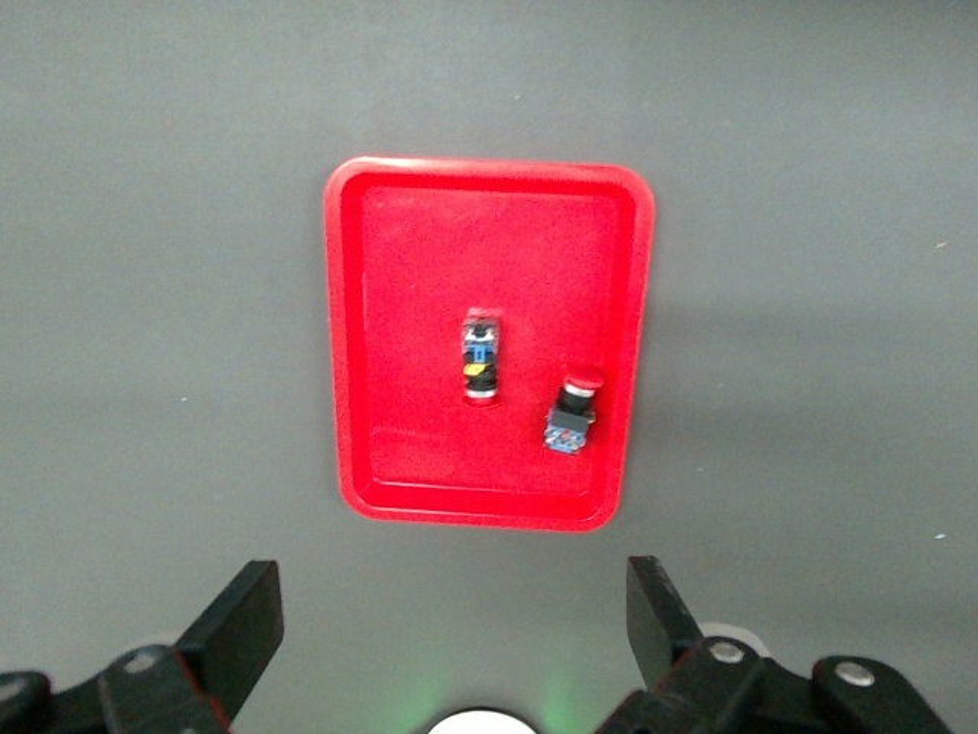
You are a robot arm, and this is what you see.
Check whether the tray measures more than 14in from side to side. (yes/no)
No
